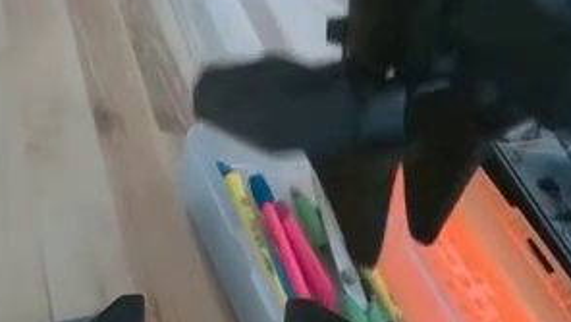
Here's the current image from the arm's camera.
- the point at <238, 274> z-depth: 30.2cm
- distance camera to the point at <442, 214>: 30.1cm
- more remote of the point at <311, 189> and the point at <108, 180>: The point at <311, 189>
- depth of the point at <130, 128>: 36.0cm
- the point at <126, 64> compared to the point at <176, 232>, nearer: The point at <176, 232>
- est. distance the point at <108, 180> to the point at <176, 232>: 4.5cm
